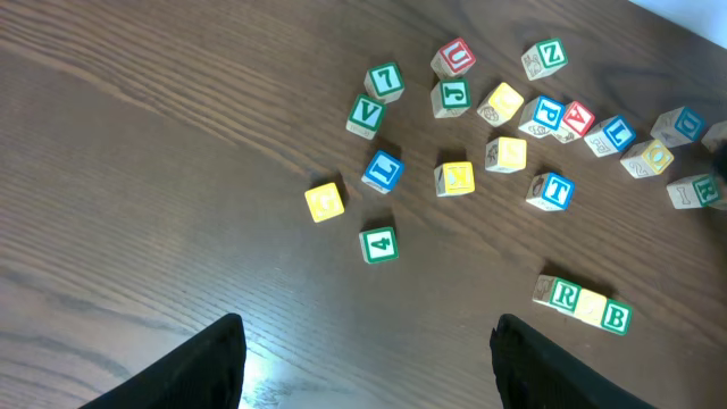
[request] Which one is the hand closer to, the yellow cube near <322, 197> or the yellow block near <592, 301>?
A. the yellow cube
B. the yellow block
[reply] A
[request] how far left or right do the fingers have to go to be in line with the green cube near <379, 249>
[reply] 0.013 metres right.
[request] Is the gripper going to be short of the green cube near <379, 249> even after moving 0.1 metres in the direction it points?
A. No
B. Yes
[reply] B
